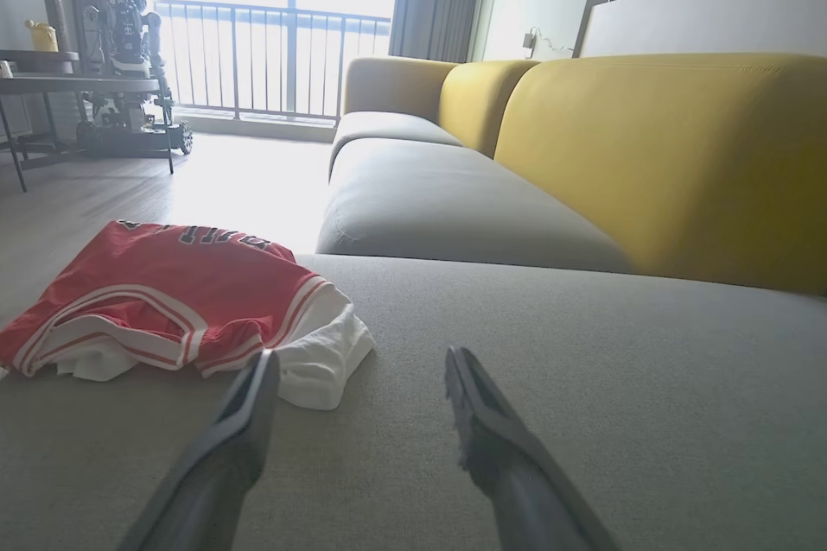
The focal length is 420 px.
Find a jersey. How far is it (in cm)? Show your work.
Position in the image: (169, 294)
Endpoints: (43, 292), (368, 330)
Span in the image = √((368 - 43)² + (330 - 292)²) = 327 px
Actual span ≈ 27.1 cm
Depth = focal length × actual span / span in the image = 420 × 27.1 / 327 = 34.8 cm
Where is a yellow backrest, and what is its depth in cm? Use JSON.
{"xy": [696, 159], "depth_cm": 67.1}
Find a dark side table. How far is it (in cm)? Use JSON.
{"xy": [67, 85], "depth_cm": 186.8}
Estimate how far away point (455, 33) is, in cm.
331.9
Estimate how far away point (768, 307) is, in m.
0.488
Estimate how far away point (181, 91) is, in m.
3.711
